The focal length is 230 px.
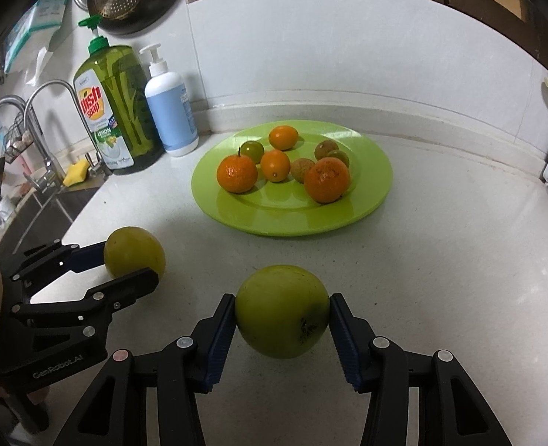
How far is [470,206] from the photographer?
194 millimetres

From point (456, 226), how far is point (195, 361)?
0.245 m

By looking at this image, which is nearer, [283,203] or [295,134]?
[283,203]

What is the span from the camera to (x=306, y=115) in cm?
32.2

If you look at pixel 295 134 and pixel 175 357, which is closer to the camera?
pixel 175 357

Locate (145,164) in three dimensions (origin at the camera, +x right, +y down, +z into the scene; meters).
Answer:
(-0.208, -0.097, 0.320)

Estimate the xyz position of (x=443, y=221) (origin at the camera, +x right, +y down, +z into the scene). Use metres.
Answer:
(0.171, -0.004, 0.184)

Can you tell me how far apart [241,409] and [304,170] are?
0.205 meters

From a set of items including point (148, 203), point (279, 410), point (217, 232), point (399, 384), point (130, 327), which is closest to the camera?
point (399, 384)

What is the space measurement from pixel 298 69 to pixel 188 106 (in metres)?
0.171

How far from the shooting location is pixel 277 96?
32.2 centimetres

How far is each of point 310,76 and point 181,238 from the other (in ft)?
0.935

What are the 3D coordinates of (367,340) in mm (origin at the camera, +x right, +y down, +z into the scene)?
(36, 45, 74)

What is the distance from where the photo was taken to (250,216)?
195 millimetres

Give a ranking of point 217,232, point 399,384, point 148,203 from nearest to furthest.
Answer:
point 399,384 → point 217,232 → point 148,203

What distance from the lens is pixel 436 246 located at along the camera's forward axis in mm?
166

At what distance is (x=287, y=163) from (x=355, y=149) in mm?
97

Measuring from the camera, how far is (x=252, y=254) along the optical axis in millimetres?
185

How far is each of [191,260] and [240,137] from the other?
190 millimetres

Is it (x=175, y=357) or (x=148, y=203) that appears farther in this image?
(x=148, y=203)

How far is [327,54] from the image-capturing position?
10.06 inches

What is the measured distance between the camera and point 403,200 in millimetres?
210

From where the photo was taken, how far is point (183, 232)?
8.34 inches
